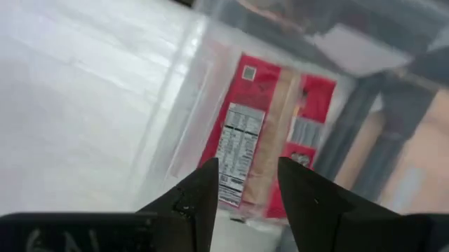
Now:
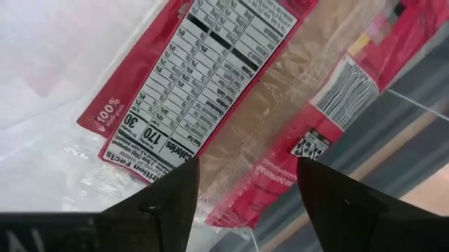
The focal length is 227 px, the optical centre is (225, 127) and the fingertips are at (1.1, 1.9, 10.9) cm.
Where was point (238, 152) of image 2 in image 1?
[263, 174]
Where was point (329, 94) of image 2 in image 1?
[294, 134]
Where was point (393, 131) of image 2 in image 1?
[349, 141]
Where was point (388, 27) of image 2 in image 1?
[304, 100]
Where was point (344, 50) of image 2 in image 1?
[291, 115]
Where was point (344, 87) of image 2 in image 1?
[300, 129]
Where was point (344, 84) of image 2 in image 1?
[299, 127]
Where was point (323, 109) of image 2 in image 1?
[295, 141]
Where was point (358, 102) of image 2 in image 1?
[312, 132]
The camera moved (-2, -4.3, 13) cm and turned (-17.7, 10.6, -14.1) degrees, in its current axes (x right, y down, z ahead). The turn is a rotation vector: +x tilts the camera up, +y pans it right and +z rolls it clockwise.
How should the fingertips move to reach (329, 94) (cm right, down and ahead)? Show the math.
Same point in image 1: (294, 134)
Lens distortion: small
With the camera's turn undone = (294, 134) rotated by (17.7, -10.6, 14.1) degrees = (256, 76)
Parallax in x = 256 − 329 = -73 px
Pixels from centre = 256 − 225 = 31 px
Depth = (focal length × move right − pixels from centre × move ahead) ÷ parallax = (227 × (-2) − 31 × 13) ÷ (-73) = (-454 − 403) ÷ (-73) = -857 ÷ (-73) = 11.7 cm
Right of the camera = (x − centre x) × depth ÷ focal length = (329 − 225) × 11.7 ÷ 227 = 5.4 cm
Down from the camera = (y − centre y) × depth ÷ focal length = (94 − 127) × 11.7 ÷ 227 = -1.7 cm
From the fingertips = (right, down, depth) − fingertips = (5.4, -1.7, 11.7) − (1.1, 1.9, 10.9) = (4.3, -3.6, 0.8) cm
Between the fingers? no
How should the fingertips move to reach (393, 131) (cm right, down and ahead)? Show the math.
Same point in image 1: (349, 141)
Lens distortion: small
With the camera's turn undone = (349, 141) rotated by (17.7, -10.6, 14.1) degrees = (302, 95)
Parallax in x = 302 − 393 = -91 px
Pixels from centre = 302 − 225 = 77 px
Depth = (focal length × move right − pixels from centre × move ahead) ÷ parallax = (227 × (-2) − 77 × 13) ÷ (-91) = (-454 − 1001) ÷ (-91) = -1455 ÷ (-91) = 16.0 cm
Right of the camera = (x − centre x) × depth ÷ focal length = (393 − 225) × 16.0 ÷ 227 = 11.8 cm
Down from the camera = (y − centre y) × depth ÷ focal length = (131 − 127) × 16.0 ÷ 227 = 0.3 cm
From the fingertips = (right, down, depth) − fingertips = (11.8, 0.3, 16.0) − (1.1, 1.9, 10.9) = (10.7, -1.6, 5.1) cm
Between the fingers? no
